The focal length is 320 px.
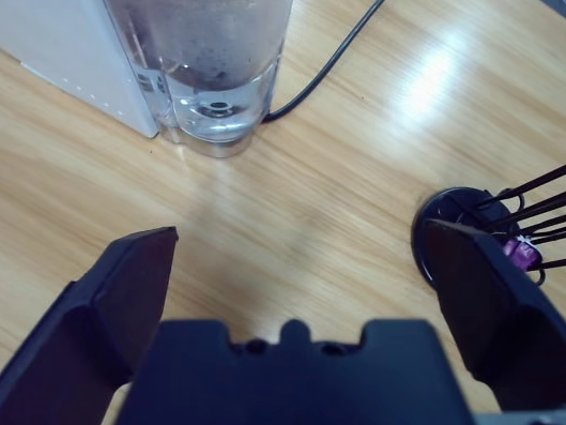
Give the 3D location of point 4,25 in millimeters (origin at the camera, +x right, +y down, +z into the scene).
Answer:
(-188, -127, 226)

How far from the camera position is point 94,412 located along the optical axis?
0.072m

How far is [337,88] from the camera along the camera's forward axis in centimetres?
31.5

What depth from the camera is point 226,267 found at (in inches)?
9.73

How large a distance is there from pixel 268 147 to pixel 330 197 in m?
0.070

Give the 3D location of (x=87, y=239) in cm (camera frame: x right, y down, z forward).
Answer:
(-14.5, 2.0, 23.9)

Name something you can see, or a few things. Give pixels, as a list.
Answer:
- black cable (341,48)

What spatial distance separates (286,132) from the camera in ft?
0.960

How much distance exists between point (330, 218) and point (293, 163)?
0.059 meters

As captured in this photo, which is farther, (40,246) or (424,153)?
(424,153)

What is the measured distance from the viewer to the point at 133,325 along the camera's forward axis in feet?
0.275

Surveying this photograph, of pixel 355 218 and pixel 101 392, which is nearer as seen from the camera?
pixel 101 392

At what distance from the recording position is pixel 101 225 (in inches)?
9.58

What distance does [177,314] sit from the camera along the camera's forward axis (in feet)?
0.759

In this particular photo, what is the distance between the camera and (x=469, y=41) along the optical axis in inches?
14.23

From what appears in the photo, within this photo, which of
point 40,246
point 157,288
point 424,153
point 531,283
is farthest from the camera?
point 424,153

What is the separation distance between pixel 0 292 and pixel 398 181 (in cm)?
32.4

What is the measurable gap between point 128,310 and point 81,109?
0.248 m
